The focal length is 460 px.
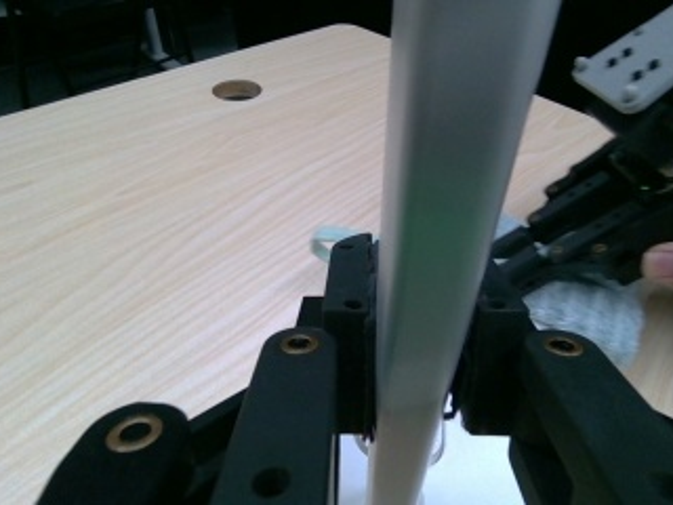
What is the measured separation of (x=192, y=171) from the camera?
365mm

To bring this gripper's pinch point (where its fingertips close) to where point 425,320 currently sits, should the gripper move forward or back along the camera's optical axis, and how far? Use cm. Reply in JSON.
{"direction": "back", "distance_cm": 4.7}

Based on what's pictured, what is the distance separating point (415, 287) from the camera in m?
0.06

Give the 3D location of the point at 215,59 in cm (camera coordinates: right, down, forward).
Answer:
(-13.6, -21.9, 52.8)

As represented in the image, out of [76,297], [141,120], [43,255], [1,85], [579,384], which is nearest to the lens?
[579,384]

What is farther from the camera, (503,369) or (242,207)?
(242,207)

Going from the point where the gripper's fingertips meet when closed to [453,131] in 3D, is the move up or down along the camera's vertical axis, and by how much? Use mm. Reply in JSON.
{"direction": "up", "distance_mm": 20}

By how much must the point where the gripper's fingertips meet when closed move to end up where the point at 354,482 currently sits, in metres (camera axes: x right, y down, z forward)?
(-0.010, 0.091, 0.082)

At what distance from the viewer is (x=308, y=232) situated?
31.8 cm

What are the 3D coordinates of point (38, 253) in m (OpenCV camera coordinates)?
(-0.184, 0.001, 0.296)

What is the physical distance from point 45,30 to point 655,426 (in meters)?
1.58

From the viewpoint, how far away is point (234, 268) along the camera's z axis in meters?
0.29

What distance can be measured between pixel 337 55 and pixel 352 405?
54.0cm

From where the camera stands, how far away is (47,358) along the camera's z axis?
0.794ft

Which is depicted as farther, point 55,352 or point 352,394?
point 55,352

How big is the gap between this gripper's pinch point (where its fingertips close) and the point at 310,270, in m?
0.18

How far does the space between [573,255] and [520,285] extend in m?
0.03

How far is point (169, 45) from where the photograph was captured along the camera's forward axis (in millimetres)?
1884

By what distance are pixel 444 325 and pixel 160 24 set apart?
6.919 feet

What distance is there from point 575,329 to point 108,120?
1.334 feet

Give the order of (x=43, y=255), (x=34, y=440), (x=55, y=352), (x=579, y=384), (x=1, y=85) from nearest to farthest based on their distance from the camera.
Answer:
(x=579, y=384), (x=34, y=440), (x=55, y=352), (x=43, y=255), (x=1, y=85)

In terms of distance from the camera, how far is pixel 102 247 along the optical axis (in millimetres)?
301

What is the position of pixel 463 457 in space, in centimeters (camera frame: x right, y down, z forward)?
(5.9, 9.4, 20.5)

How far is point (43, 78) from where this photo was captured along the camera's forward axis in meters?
1.76

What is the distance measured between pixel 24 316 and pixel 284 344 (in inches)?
9.74

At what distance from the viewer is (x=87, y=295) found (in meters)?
0.27

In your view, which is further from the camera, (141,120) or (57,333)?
(141,120)
